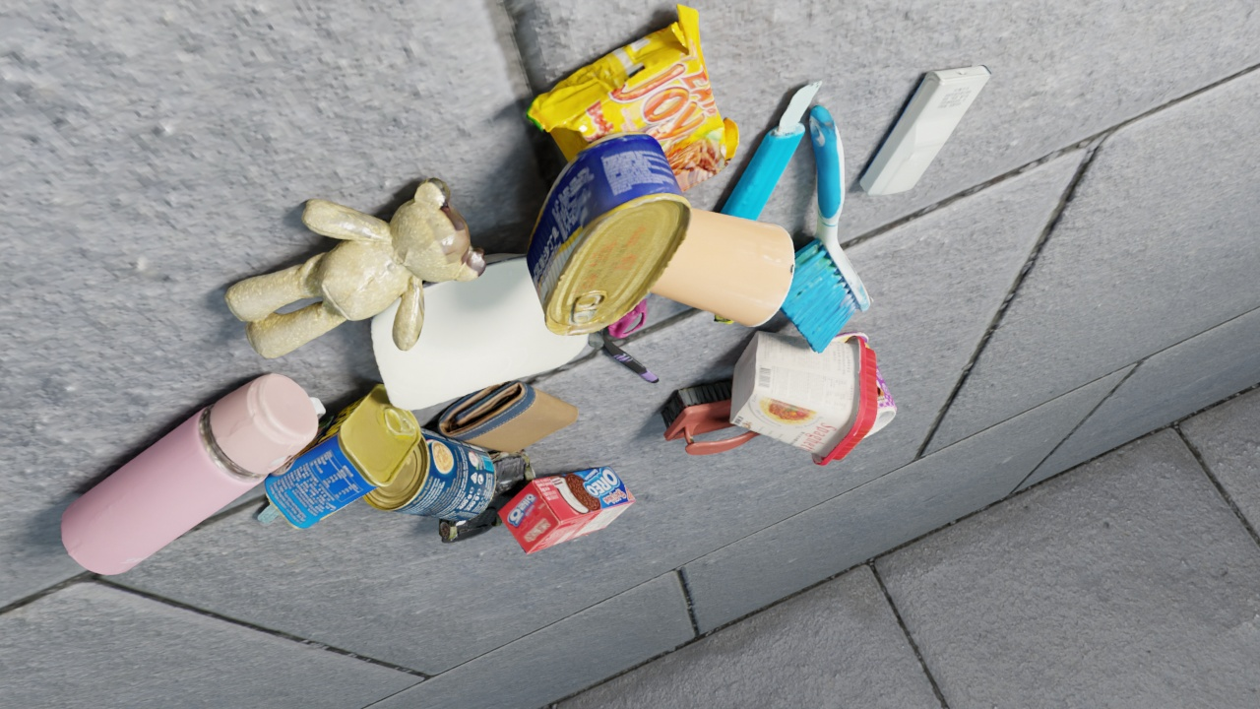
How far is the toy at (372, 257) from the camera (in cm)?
54.3
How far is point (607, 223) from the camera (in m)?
0.52
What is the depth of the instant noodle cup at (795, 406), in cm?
92.3
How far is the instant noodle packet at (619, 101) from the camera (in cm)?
53.7
